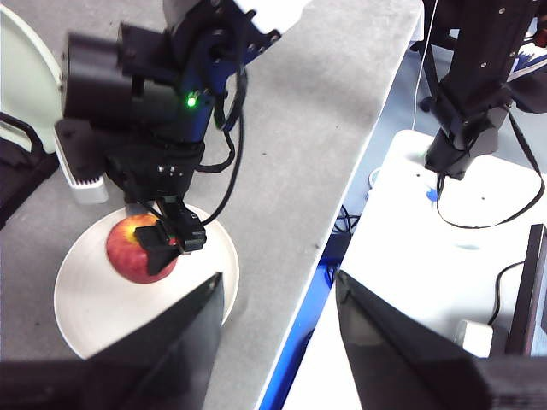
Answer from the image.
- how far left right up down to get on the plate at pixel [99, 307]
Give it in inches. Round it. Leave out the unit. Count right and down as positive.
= -8, 7
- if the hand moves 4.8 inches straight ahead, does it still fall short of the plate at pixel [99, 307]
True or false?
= true
